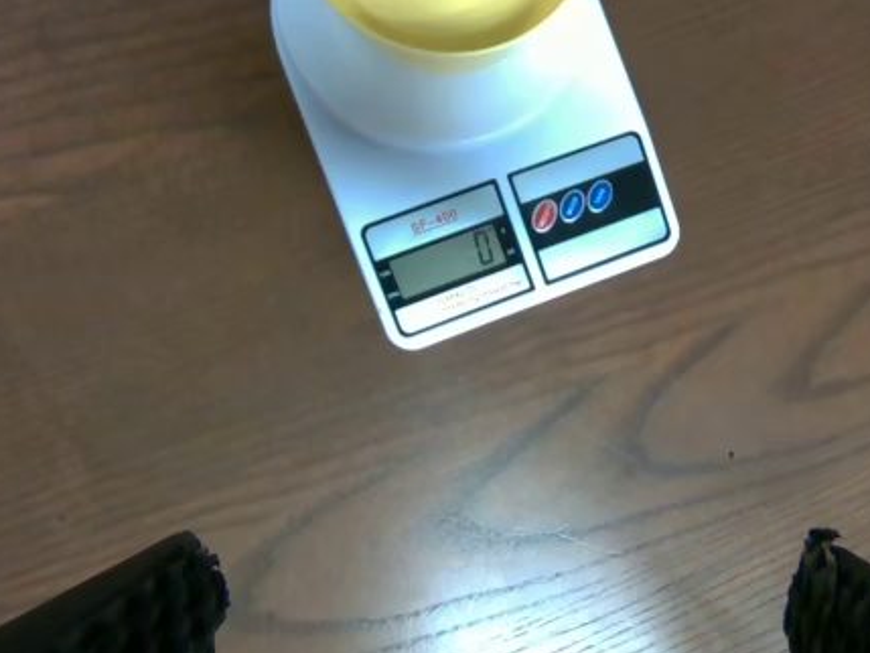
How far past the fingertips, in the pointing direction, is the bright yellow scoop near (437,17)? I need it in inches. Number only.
9.8

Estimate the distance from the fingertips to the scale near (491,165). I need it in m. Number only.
0.245

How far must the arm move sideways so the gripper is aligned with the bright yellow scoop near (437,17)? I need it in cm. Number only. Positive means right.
-3.2

